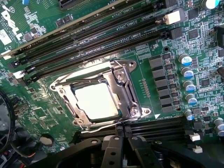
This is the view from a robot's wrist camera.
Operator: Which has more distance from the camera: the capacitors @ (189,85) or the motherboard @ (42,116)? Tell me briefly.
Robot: The motherboard is further.
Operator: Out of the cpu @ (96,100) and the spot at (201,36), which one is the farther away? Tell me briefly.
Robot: The cpu @ (96,100) is further away.
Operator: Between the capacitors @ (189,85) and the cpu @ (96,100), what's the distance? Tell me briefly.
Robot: About 9.0 cm.
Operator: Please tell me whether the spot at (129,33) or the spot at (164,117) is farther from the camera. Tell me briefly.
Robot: I think the spot at (164,117).
